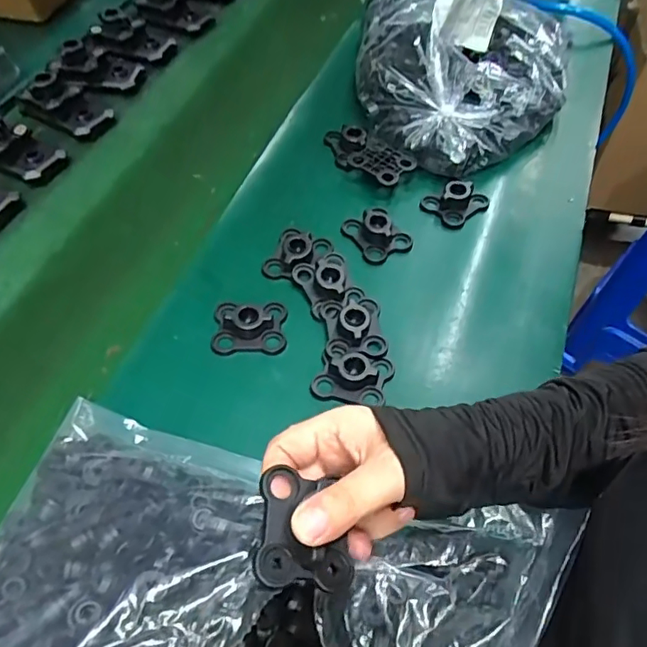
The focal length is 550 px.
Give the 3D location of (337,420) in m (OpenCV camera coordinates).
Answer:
(0.008, 0.053, 0.293)

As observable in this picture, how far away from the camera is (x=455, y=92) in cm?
57.9

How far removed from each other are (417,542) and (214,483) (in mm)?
139

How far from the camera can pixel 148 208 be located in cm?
56.6

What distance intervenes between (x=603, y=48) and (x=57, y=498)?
86.8 cm

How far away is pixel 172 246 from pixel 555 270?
0.362 m

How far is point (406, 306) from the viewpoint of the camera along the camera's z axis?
47.8 cm

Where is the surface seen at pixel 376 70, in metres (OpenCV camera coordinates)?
(0.057, -0.261, 0.596)

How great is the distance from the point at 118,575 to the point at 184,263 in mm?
290

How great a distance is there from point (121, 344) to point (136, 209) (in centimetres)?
15.8

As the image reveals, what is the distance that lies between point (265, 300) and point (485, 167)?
0.283 m

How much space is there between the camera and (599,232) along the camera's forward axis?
56.98 inches

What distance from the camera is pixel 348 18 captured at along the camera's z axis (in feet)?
2.456

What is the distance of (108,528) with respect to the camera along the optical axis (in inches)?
13.16

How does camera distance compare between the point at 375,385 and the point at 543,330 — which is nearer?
the point at 375,385

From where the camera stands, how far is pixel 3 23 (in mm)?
781

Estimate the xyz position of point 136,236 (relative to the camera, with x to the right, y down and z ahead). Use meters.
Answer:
(-0.175, -0.079, 0.546)

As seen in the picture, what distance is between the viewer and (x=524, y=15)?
25.91 inches

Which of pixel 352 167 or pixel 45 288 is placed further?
pixel 352 167

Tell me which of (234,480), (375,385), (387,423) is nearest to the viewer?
(387,423)

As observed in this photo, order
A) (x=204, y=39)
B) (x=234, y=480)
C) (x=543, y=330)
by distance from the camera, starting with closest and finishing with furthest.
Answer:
(x=234, y=480)
(x=543, y=330)
(x=204, y=39)

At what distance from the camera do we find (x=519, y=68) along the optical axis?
0.623m
